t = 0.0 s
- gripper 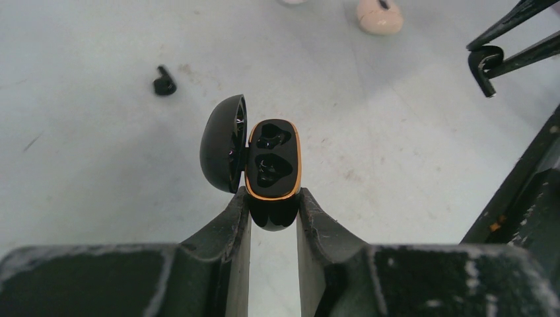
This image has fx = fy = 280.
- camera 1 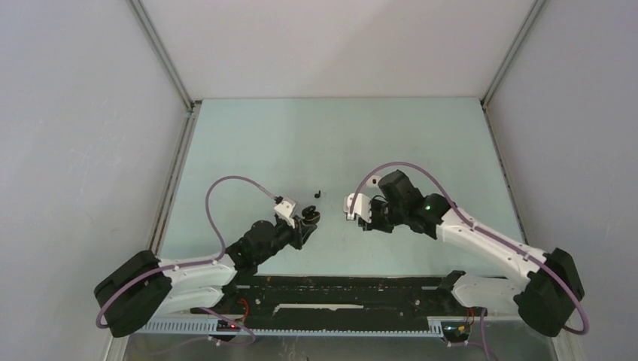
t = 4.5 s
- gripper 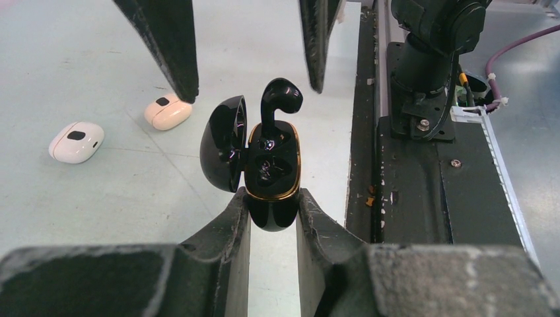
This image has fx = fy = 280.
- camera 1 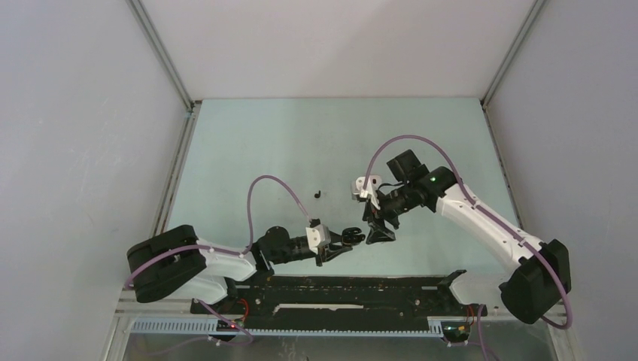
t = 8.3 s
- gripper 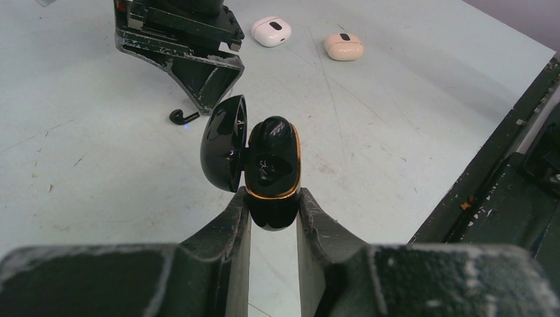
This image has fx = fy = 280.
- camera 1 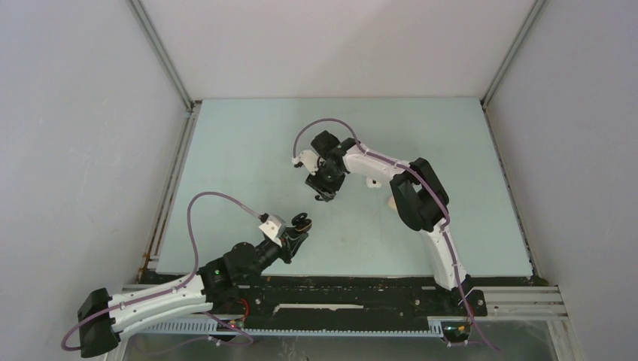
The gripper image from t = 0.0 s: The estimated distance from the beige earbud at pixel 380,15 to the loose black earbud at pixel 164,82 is twenty-four centimetres.
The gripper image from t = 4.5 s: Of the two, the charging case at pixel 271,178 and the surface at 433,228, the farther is the surface at 433,228.
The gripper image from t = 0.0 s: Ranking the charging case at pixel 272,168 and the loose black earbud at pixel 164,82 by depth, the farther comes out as the loose black earbud.
